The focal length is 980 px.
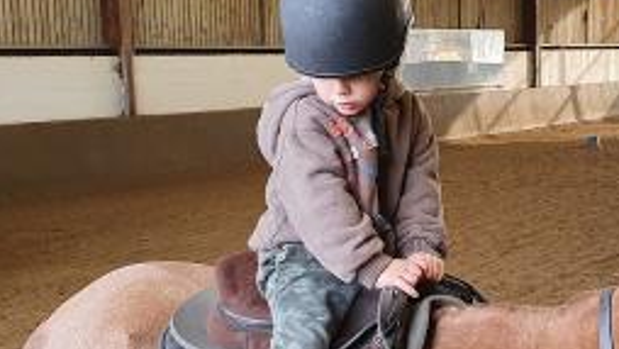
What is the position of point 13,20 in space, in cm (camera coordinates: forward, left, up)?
(1119, 323, 167)

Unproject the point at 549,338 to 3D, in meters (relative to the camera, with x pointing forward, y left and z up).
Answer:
(1.35, -0.34, -0.23)

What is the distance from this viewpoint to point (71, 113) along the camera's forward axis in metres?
11.6

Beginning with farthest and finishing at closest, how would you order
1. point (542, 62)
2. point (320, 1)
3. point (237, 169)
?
point (542, 62) → point (237, 169) → point (320, 1)

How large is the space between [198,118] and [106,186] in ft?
6.56

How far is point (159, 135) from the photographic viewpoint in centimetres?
1251

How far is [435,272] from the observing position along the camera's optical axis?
1598 millimetres

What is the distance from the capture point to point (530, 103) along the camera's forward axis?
1963 centimetres

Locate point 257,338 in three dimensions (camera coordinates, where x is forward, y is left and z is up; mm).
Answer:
(1615, 86, -270)

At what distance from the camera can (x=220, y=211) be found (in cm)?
940

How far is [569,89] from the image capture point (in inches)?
826

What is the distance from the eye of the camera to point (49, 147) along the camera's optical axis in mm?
11164

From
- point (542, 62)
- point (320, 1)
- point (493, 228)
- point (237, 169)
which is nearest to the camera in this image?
point (320, 1)

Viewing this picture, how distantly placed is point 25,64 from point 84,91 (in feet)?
2.64

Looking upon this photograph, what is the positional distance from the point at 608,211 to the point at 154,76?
6.21 metres

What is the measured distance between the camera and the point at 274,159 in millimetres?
1741

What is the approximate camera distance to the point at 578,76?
2159 centimetres

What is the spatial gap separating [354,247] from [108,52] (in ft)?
36.0

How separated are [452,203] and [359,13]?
27.1 ft

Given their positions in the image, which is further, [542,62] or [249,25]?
[542,62]

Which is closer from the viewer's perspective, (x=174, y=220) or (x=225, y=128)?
(x=174, y=220)

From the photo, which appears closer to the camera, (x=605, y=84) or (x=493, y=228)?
(x=493, y=228)

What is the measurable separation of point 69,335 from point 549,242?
5837 millimetres
